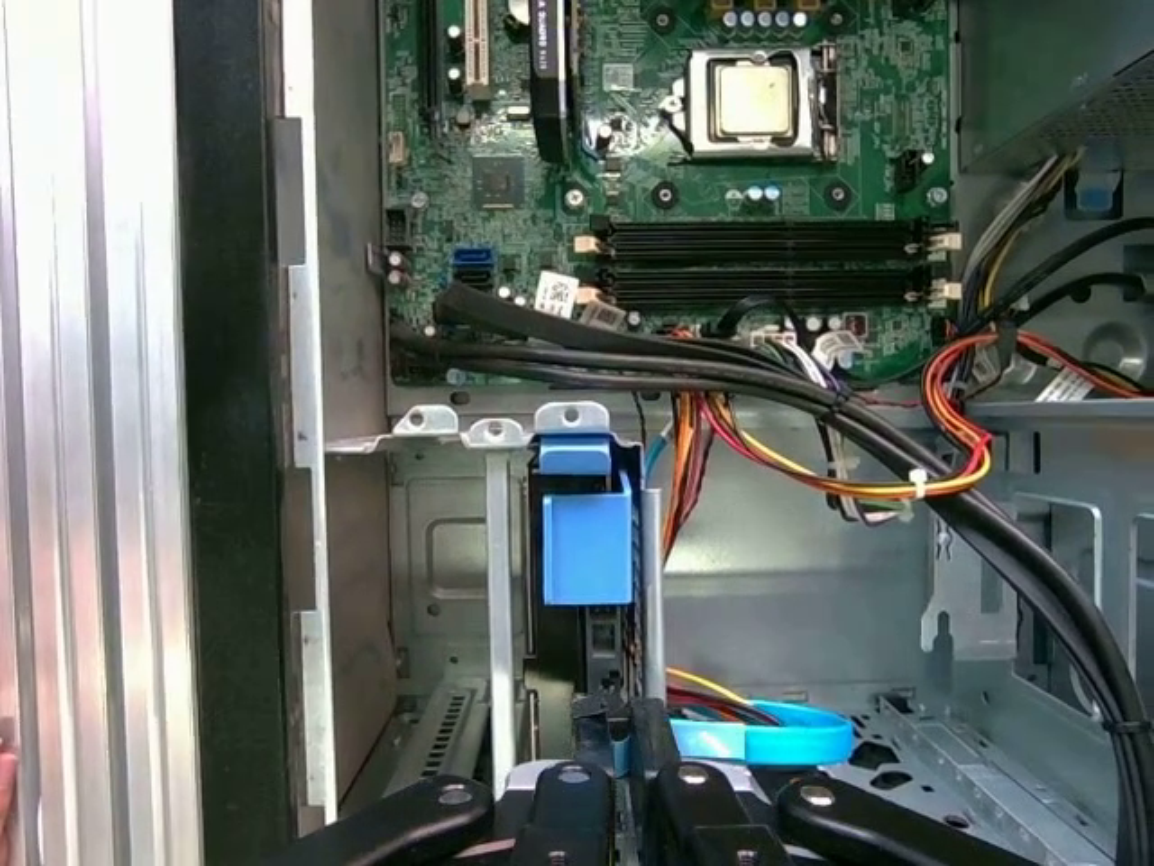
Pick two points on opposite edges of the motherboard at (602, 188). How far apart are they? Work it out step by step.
True size ≈ 24.3 cm
Edge pixels: (384, 188), (949, 188)
Apparent size = 949 − 384 = 565 px
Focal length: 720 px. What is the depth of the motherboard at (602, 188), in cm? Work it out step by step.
Depth = focal length × true size ÷ apparent size = 720 × 24.3 ÷ 565 = 31.0 cm
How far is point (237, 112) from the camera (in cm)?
14.8
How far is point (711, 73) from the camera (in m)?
0.300
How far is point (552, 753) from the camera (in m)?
0.175
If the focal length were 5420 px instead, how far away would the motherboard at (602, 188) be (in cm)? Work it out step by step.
Depth = focal length × true size ÷ apparent size = 5420 × 24.3 ÷ 565 = 233.1 cm
